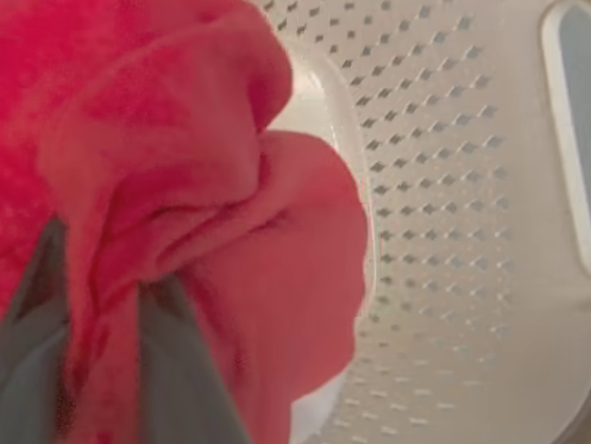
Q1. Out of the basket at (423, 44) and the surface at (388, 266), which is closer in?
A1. Looks like the basket at (423, 44).

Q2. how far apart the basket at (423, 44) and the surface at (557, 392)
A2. Close to 6.5 inches.

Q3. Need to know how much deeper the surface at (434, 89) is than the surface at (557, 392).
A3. I'd say 2.5 inches.

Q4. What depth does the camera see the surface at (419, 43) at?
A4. It's 12.5 inches away.

